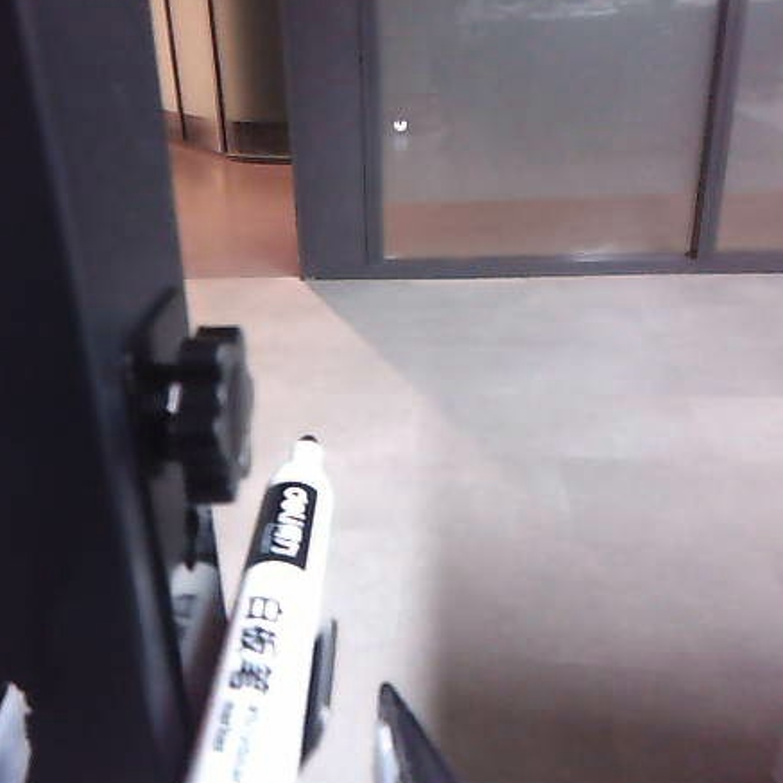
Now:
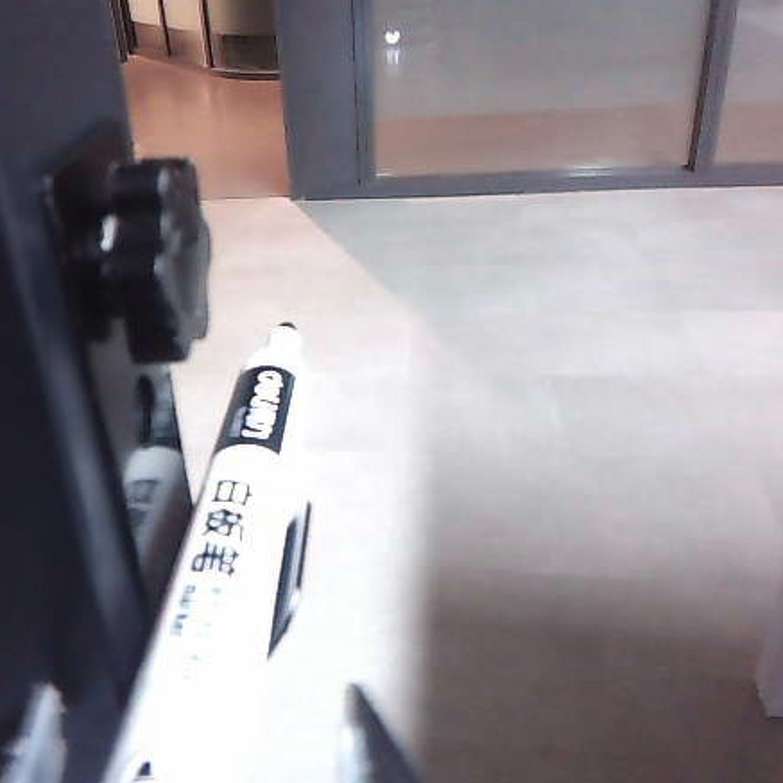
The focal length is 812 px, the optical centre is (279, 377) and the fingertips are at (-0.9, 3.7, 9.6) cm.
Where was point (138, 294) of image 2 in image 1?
[198, 449]
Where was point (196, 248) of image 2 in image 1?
[244, 407]
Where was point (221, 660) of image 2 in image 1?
[258, 775]
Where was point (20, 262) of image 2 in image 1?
[104, 422]
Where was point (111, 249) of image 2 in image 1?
[176, 413]
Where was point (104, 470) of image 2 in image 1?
[158, 593]
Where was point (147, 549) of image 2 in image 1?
[189, 663]
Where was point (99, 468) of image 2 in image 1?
[154, 591]
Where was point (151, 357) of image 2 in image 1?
[204, 499]
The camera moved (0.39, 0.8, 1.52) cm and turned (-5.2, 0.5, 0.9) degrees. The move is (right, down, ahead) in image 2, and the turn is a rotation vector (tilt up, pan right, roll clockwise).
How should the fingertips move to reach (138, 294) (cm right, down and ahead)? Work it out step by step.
Same point in image 1: (198, 449)
Lens distortion: small
With the camera's turn undone = (198, 449) rotated by (5.2, -0.5, -0.9) degrees = (192, 376)
Parallax in y = 376 - 294 = 82 px
Pixels from centre = 376 - 377 = -1 px
Depth = (focal length × move down - pixels from centre × move ahead) / parallax = (812 × 0.8 - (-1) × 1.52) / 82 = (649.6 - (-1.52)) / 82 = 651.12 / 82 = 7.9 cm
Right of the camera = (x - centre x) × depth / focal length = (138 - 279) × 7.9 / 812 = -1.4 cm
Down from the camera = (y - centre y) × depth / focal length = (294 - 377) × 7.9 / 812 = -0.8 cm
From the fingertips = (right, down, depth) - fingertips = (-1.4, -0.8, 7.9) - (-0.9, 3.7, 9.6) = (-0.5, -4.5, -1.7) cm
Would closing now pinch that exact spot? no
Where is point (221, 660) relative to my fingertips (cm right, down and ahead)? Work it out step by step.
Same point in image 1: (258, 775)
Lens distortion: small
With the camera's turn undone = (258, 775) rotated by (5.2, -0.5, -0.9) degrees = (257, 688)
Parallax in x = 257 - 221 = 36 px
Pixels from centre = 257 - 279 = -22 px
Depth = (focal length × move right - pixels from centre × move ahead) / parallax = (812 × 0.39 - (-22) × 1.52) / 36 = (316.68 - (-33.44)) / 36 = 350.12 / 36 = 9.7 cm
Right of the camera = (x - centre x) × depth / focal length = (221 - 279) × 9.7 / 812 = -0.7 cm
Down from the camera = (y - centre y) × depth / focal length = (660 - 377) × 9.7 / 812 = 3.4 cm
From the fingertips = (right, down, depth) - fingertips = (-0.7, 3.4, 9.7) - (-0.9, 3.7, 9.6) = (0.2, -0.3, 0.1) cm
Would closing now pinch that exact spot? yes
